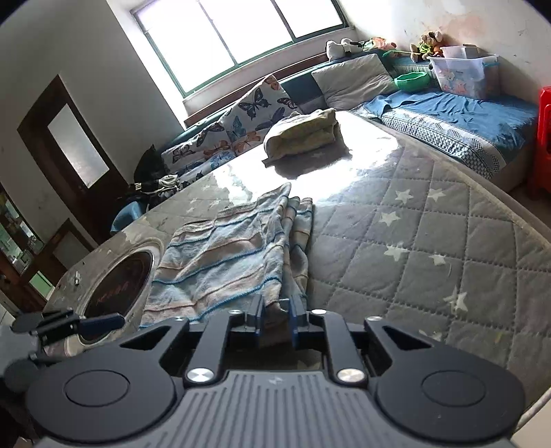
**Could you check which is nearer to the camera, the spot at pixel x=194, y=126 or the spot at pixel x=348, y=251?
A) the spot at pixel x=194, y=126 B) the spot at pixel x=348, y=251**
B

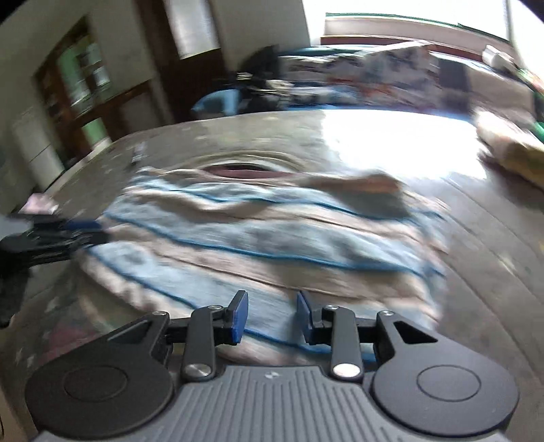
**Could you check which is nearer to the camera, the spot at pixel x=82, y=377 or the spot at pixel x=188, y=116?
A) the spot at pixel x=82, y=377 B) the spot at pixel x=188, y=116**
A

